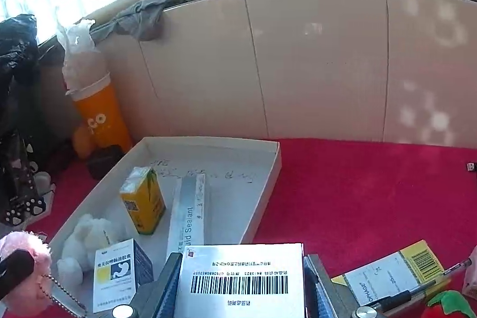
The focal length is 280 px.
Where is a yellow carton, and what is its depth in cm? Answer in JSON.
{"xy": [141, 199], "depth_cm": 31.1}
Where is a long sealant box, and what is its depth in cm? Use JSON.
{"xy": [193, 211], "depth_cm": 32.3}
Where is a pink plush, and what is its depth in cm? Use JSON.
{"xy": [28, 291], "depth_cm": 13.4}
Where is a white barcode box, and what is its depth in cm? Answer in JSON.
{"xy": [241, 281], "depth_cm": 9.9}
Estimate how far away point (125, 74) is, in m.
0.450
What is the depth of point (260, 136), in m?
0.476
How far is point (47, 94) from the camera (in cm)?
51.4
